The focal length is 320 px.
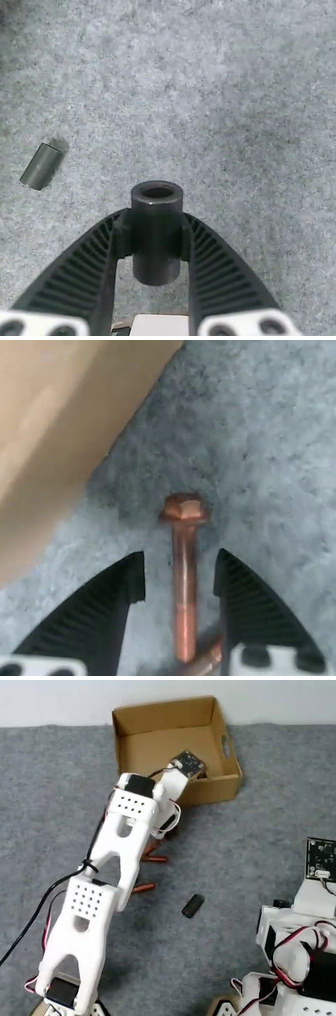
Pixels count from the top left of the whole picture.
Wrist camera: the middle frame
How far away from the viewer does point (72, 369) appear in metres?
0.07

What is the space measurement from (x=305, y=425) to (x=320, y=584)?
6.8cm

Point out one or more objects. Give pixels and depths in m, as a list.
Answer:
- copper bolt (184, 584): 0.133 m
- cardboard box (17, 479): 0.074 m

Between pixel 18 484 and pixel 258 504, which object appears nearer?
pixel 18 484

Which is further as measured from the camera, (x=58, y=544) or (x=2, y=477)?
(x=58, y=544)

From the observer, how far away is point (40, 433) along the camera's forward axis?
7.0 cm

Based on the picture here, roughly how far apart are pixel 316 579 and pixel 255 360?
0.312ft

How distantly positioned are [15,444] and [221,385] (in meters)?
0.09

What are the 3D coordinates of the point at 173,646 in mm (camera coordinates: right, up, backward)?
(2, -65, -149)

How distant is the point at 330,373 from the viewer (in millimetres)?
125

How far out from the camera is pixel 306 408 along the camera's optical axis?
128mm

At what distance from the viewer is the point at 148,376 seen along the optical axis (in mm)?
114

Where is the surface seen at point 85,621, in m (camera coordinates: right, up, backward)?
(-0.024, -0.033, -0.090)

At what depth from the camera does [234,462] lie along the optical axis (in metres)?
0.13

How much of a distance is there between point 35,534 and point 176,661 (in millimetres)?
89

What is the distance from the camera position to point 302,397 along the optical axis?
12.7 centimetres

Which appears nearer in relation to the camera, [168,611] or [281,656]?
[281,656]

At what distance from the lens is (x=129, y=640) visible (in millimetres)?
151
